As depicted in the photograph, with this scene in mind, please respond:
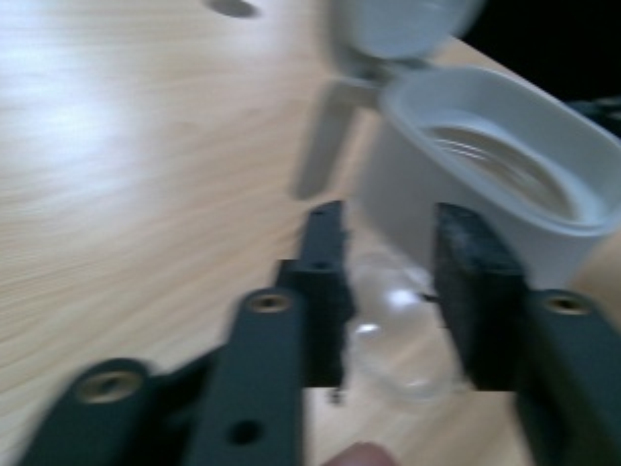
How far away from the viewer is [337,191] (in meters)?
0.252

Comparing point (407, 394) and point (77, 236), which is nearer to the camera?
point (407, 394)

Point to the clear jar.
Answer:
(403,337)

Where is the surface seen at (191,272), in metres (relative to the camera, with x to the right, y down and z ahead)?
(-0.052, 0.017, 0.192)

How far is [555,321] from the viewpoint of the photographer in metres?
0.064

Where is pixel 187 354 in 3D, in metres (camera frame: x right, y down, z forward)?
(-0.046, 0.046, 0.165)

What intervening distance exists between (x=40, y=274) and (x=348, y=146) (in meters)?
0.187

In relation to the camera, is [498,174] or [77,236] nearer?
[498,174]

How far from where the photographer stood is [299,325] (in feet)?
0.221

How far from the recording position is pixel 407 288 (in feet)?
0.675

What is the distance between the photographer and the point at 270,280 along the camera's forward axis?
0.198 meters

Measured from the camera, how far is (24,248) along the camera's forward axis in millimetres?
185

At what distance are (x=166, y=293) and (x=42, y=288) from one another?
45 mm

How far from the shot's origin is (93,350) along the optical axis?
0.161m

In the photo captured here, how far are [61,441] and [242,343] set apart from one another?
24 mm

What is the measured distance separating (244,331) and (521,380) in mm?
49

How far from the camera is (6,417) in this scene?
141 millimetres

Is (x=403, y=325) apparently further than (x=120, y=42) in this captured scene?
No
